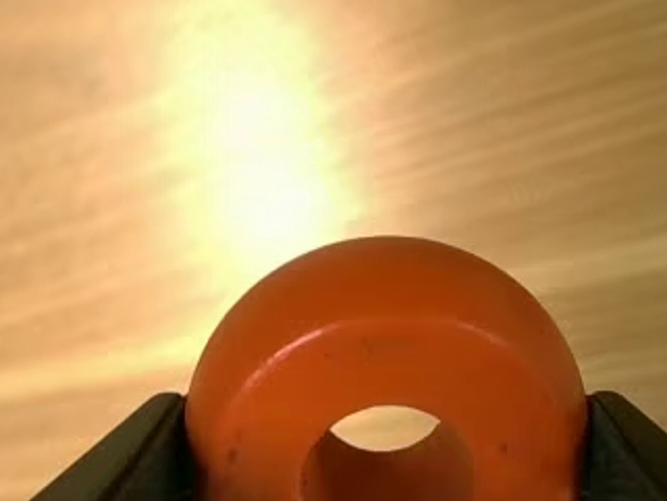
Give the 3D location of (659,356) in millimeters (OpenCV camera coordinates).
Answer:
(101, 33, 250)

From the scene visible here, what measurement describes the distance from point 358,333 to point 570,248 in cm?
16.8

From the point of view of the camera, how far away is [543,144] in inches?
8.81

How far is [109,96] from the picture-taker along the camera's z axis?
230 mm

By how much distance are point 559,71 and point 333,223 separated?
0.255ft

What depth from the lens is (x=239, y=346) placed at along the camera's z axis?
0.288 ft

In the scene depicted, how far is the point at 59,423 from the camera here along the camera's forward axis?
282 millimetres

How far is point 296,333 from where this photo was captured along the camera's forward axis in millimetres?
85

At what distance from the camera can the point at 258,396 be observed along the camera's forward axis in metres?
0.09

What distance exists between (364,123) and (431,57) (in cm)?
2.6

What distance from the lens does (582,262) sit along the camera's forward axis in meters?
0.24

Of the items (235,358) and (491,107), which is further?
(491,107)

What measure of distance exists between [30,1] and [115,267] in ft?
0.27

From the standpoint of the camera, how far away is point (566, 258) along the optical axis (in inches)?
9.40

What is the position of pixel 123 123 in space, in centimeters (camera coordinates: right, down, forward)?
(-6.0, -3.6, 23.3)

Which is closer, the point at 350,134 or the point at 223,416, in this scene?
the point at 223,416

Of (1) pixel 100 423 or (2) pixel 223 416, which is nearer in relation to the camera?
(2) pixel 223 416

